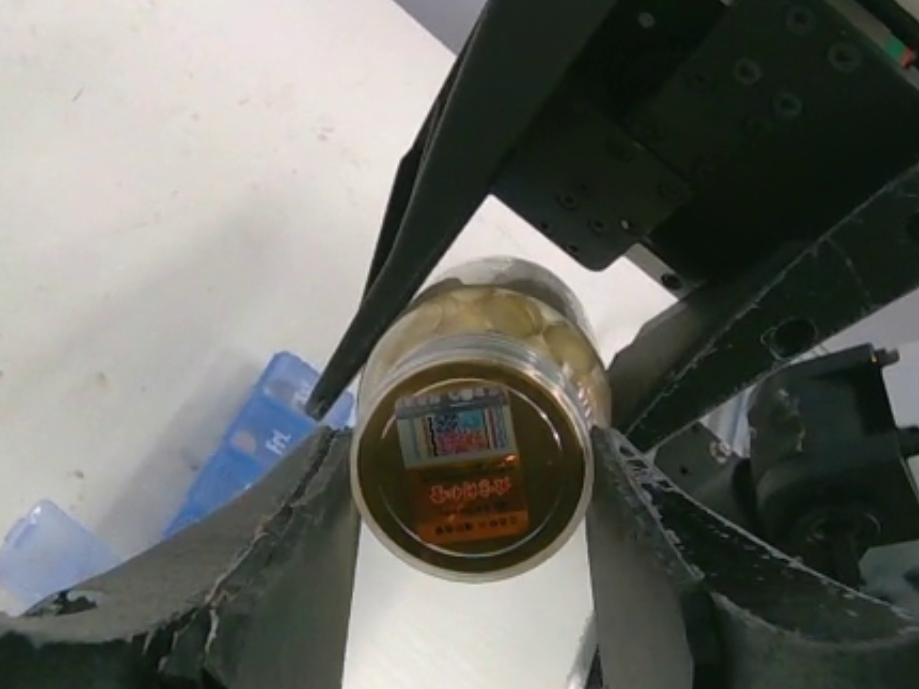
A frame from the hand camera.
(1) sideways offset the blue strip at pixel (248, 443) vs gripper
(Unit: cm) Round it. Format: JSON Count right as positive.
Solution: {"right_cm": -9}
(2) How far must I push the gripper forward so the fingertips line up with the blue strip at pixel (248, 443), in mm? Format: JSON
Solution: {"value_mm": 93}
